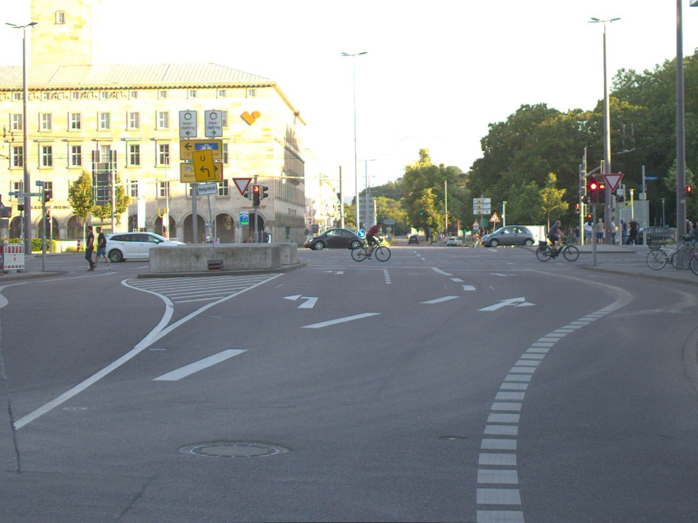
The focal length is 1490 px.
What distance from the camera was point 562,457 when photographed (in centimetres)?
1043

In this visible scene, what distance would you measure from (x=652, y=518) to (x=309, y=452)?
10.2ft

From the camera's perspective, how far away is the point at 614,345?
18756mm

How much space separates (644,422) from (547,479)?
298 centimetres

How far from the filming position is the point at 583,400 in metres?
13.6

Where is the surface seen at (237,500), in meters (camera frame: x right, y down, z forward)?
(-0.65, 1.39, 8.72)

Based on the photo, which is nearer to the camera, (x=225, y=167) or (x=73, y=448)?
(x=73, y=448)

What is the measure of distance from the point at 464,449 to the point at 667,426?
2170 mm

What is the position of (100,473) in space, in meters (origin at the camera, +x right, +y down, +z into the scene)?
(-1.60, 1.36, 9.63)

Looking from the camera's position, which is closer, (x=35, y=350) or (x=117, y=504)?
(x=117, y=504)

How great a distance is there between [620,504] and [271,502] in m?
2.04

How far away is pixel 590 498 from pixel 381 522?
1432 mm

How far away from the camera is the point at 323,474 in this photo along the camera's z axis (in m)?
9.67

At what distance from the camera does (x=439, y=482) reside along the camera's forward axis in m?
9.49

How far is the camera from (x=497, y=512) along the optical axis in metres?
8.38

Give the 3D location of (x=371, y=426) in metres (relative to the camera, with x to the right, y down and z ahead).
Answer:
(0.18, 1.30, 11.85)

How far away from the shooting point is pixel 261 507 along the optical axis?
28.3 feet

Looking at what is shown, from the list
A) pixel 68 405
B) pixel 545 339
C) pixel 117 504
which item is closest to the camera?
pixel 117 504

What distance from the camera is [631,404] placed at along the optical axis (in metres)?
13.3

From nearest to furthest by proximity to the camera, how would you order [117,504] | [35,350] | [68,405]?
1. [117,504]
2. [68,405]
3. [35,350]

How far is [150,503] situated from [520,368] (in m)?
7.97

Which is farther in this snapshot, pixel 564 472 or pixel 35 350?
pixel 35 350

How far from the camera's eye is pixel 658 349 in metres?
18.0
